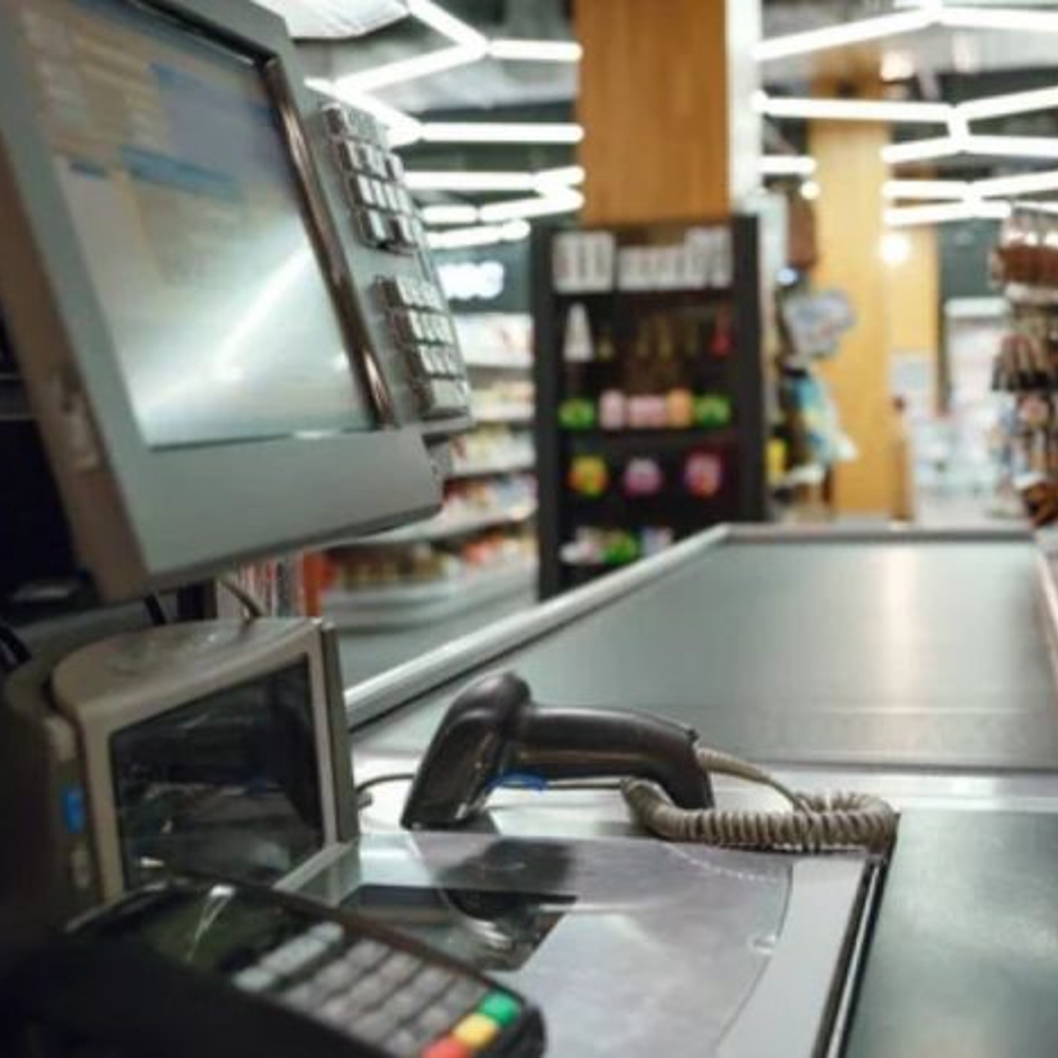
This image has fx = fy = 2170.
need width of the handheld barcode scanner seen at [628, 755]
About 6 centimeters
What's the camera's distance to the handheld barcode scanner seen at [628, 755]?
About 121 centimeters
